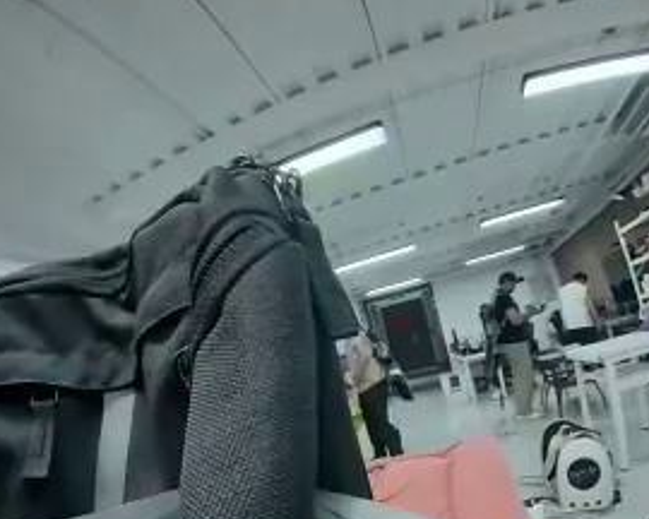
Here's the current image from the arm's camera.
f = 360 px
The scene depth at the spot at pixel (472, 493) is 0.7 m.
The spot at pixel (568, 371) lies at roughly 3.7 m from the camera.
Of the spot at pixel (236, 18) and the spot at pixel (301, 106), the camera is closer to the spot at pixel (236, 18).
